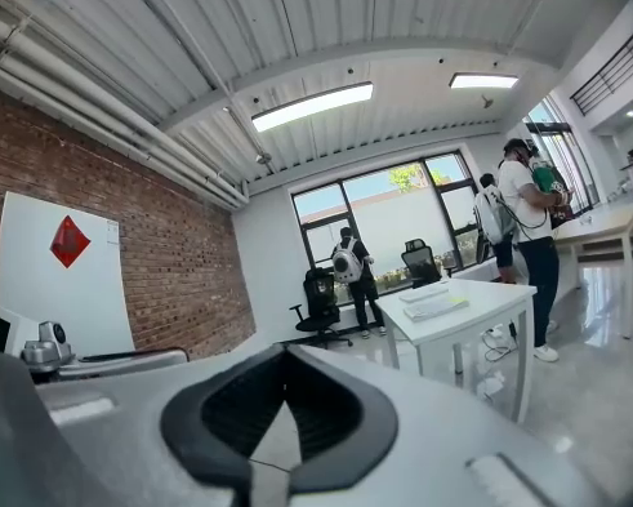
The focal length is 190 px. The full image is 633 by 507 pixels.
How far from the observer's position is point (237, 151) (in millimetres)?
2265

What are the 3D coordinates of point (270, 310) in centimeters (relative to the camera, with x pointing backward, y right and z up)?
(-305.3, -74.5, -93.7)

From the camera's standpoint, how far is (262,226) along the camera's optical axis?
10.428ft

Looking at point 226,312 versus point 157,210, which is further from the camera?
point 226,312

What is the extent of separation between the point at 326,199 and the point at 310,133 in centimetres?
126.0

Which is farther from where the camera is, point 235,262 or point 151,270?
point 235,262

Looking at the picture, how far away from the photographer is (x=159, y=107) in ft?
3.881

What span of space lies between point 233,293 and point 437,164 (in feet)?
14.078

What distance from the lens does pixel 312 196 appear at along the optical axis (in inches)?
136.16

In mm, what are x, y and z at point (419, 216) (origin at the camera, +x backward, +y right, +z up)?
(-3302, 1844, 651)

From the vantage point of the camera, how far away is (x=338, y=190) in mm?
3427

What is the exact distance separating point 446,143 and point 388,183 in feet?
4.423

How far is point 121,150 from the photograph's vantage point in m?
1.091

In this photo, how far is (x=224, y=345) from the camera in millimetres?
2067

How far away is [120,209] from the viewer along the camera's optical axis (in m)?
1.084

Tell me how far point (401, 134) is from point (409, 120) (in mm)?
365

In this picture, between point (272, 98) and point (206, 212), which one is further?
point (206, 212)
